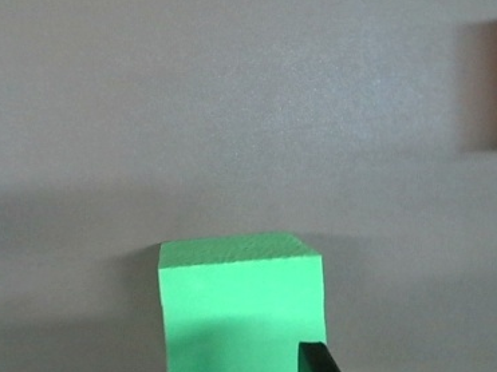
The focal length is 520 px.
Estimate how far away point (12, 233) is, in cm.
24.3
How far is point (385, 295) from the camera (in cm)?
24.8
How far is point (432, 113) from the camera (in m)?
0.247
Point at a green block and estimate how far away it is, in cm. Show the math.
Pixel: (240, 296)
Opposite edges: (166, 337), (323, 323)
Size in the image = √((323 − 166)² + (337 − 323)²) = 158 px
Physical size ≈ 5.6 cm
Distance from the camera = focal length × physical size ÷ size in the image = 520 × 5.6 ÷ 158 = 18.4 cm
